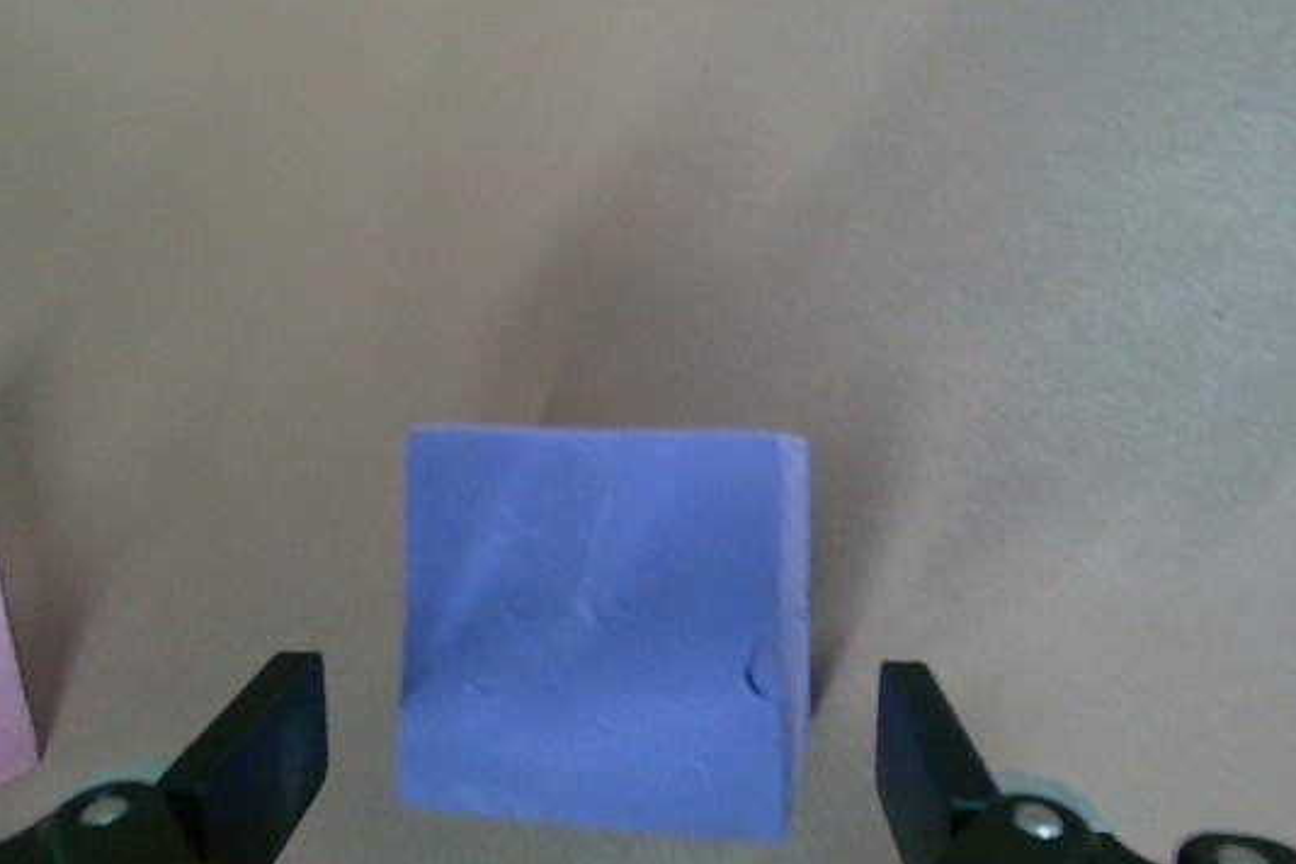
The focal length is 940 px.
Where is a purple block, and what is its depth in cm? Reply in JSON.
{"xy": [603, 673], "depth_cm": 13.9}
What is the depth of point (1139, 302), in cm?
18.1
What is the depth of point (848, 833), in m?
0.184
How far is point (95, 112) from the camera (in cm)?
23.9
